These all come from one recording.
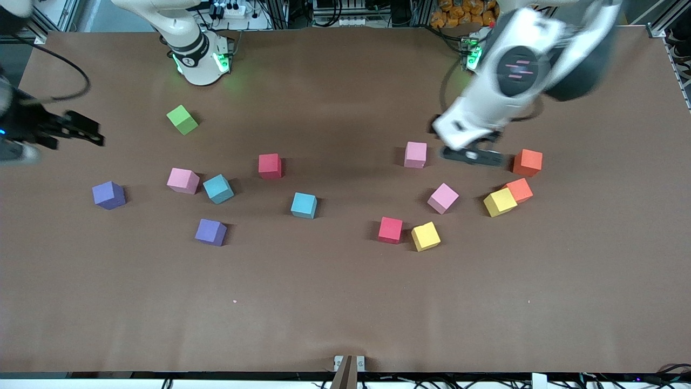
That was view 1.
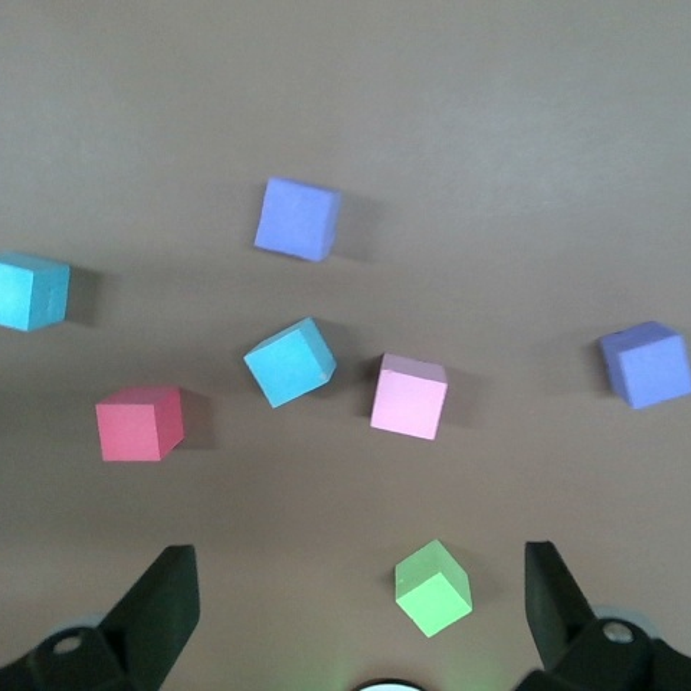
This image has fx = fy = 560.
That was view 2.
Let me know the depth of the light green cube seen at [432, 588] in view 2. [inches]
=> 23.0
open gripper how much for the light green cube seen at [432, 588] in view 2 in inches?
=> 3.3
